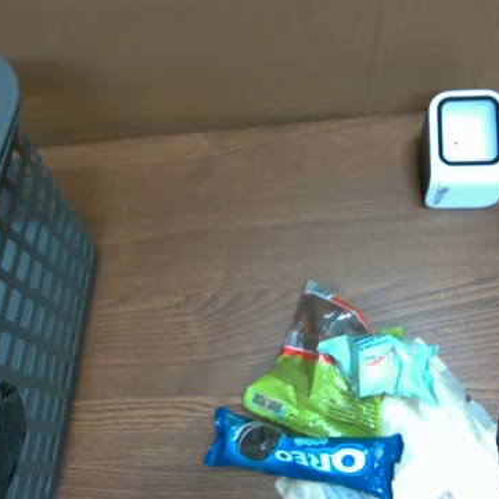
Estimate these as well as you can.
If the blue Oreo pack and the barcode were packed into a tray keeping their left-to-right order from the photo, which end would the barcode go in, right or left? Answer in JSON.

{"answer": "left"}

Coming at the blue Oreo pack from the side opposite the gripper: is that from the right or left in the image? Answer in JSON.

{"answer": "right"}

